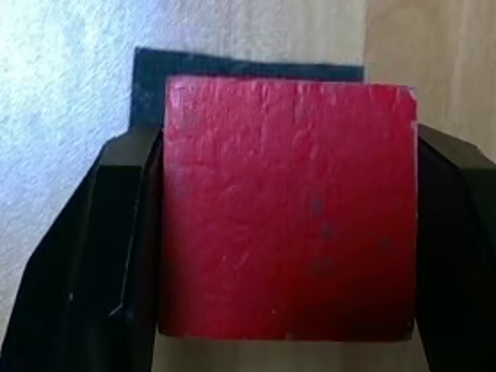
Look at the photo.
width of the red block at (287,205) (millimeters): 38
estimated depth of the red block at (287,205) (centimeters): 11
